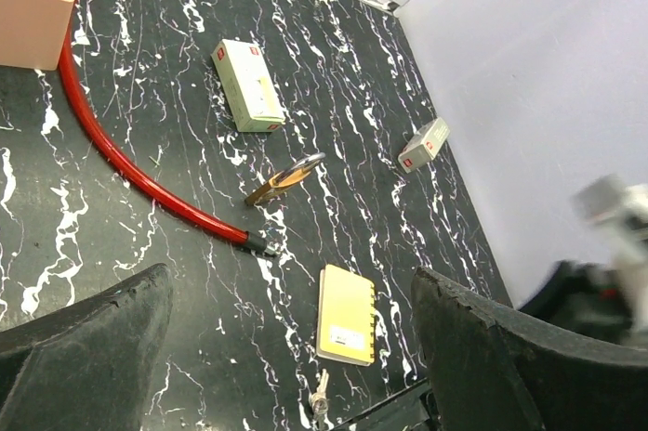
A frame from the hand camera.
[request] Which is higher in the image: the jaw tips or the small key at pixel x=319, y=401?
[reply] The jaw tips
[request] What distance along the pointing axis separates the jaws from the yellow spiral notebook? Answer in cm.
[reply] 15.3 cm
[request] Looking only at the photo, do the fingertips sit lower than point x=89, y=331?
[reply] No
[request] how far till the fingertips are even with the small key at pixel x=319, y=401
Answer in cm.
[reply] 4.7 cm
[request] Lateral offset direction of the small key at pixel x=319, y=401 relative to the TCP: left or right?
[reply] Right
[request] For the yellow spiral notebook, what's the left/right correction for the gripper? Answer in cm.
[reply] 6.2 cm to the right
